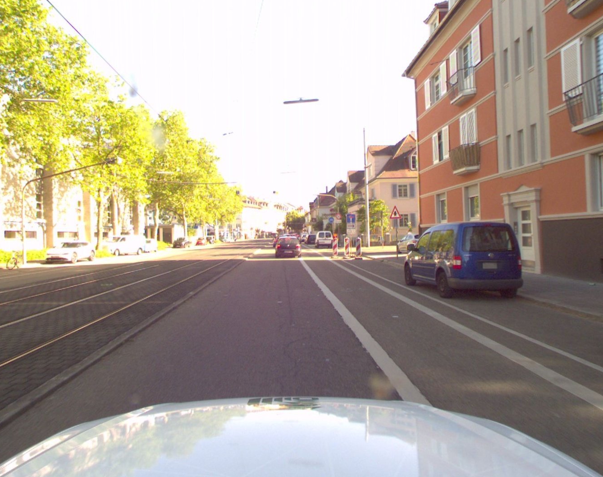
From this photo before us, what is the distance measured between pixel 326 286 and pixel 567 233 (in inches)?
279

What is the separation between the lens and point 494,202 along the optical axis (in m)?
17.3

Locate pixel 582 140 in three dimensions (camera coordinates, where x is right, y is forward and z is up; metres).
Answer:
(7.56, 12.27, 2.61)

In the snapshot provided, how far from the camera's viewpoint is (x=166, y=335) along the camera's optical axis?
21.6 ft

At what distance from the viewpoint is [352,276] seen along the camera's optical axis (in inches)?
631

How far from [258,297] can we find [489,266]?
5378mm

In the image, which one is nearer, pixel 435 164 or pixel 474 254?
pixel 474 254

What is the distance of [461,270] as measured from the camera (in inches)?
403

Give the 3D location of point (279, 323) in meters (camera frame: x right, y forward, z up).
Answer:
(-0.41, 7.48, -1.43)

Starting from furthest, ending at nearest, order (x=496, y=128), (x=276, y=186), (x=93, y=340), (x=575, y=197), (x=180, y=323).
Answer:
(x=276, y=186) → (x=496, y=128) → (x=575, y=197) → (x=180, y=323) → (x=93, y=340)

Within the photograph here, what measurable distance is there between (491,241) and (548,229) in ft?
15.6

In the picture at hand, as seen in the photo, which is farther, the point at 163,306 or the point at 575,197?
the point at 575,197

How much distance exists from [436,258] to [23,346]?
8969 millimetres

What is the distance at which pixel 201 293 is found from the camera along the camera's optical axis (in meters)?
11.5

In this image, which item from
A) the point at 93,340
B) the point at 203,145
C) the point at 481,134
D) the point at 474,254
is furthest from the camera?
the point at 203,145

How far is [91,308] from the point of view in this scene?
8.61 metres

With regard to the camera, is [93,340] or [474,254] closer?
[93,340]

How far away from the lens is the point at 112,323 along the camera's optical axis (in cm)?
714

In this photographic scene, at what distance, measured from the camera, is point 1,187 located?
30.5 m

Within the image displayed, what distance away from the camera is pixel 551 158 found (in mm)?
13569

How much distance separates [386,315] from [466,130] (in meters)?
13.9

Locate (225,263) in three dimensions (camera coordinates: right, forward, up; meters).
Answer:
(-3.93, 21.77, -1.25)

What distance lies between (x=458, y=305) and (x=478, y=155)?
10.8m
